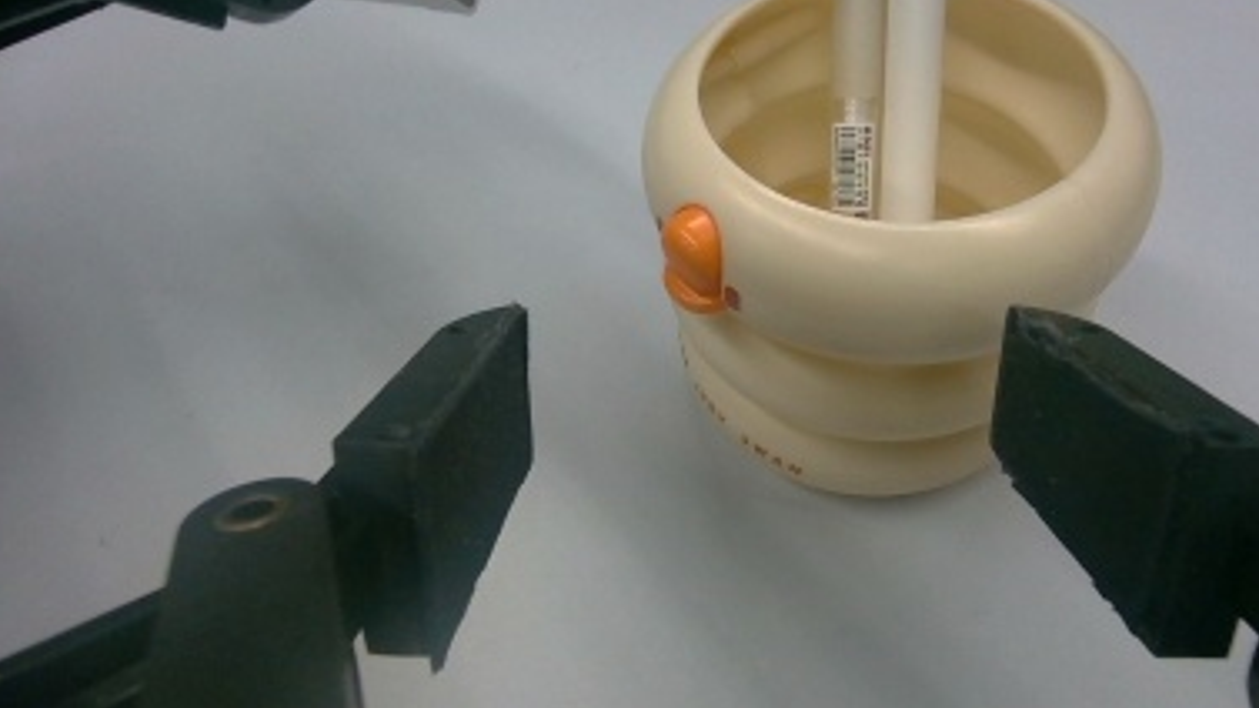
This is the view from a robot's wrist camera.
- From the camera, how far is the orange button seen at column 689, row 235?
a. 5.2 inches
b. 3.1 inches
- a.
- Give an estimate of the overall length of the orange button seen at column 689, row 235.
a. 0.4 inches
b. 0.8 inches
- b.
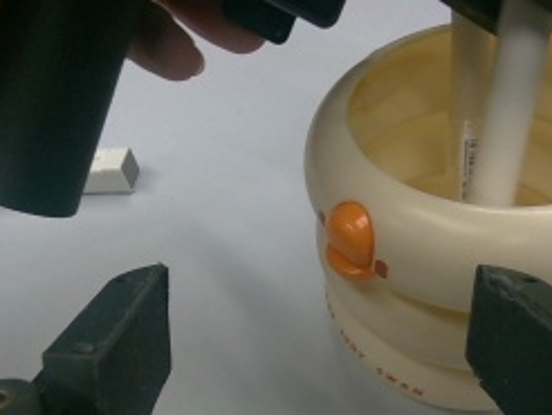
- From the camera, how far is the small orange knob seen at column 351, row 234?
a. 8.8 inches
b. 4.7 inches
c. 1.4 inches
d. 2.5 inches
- b.
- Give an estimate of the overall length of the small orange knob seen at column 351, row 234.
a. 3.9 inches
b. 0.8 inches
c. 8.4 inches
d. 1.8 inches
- b.
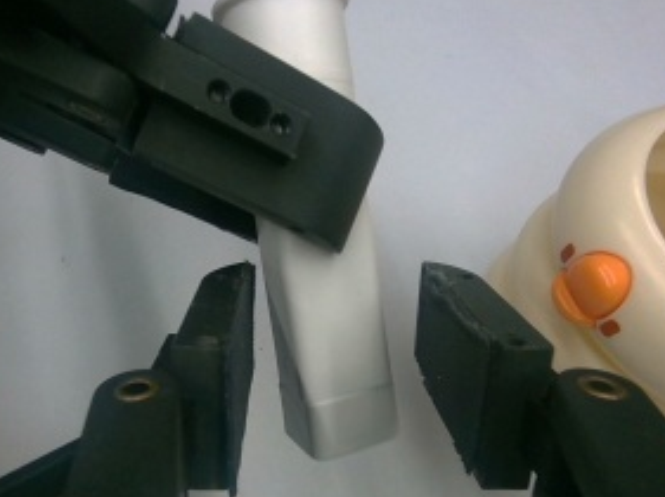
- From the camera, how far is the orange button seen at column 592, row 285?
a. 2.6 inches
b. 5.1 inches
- b.
